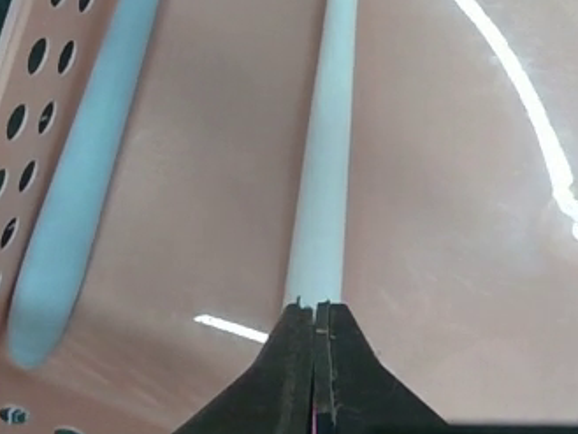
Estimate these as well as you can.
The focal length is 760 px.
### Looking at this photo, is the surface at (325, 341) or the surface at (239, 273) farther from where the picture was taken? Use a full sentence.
Measured from the camera, the farther of the surface at (325, 341) and the surface at (239, 273) is the surface at (239, 273).

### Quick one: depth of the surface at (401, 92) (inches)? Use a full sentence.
The surface at (401, 92) sits 7.6 inches from the camera.

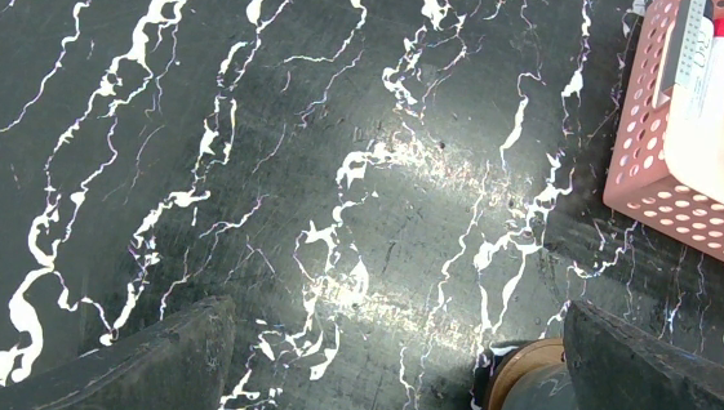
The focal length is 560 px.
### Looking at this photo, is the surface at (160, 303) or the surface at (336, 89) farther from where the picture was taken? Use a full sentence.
Measured from the camera, the farther of the surface at (160, 303) and the surface at (336, 89) is the surface at (336, 89).

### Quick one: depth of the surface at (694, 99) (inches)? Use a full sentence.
The surface at (694, 99) sits 16.0 inches from the camera.

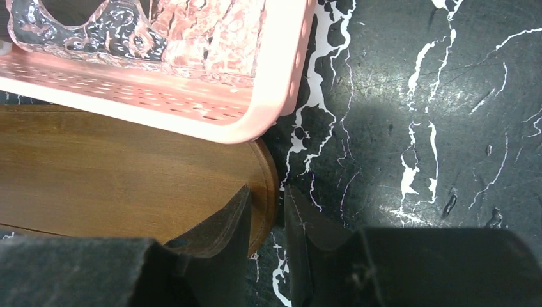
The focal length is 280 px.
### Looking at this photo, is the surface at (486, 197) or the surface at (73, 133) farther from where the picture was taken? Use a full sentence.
Measured from the camera, the farther of the surface at (486, 197) and the surface at (73, 133) is the surface at (73, 133).

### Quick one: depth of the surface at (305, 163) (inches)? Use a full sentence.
The surface at (305, 163) sits 6.6 inches from the camera.

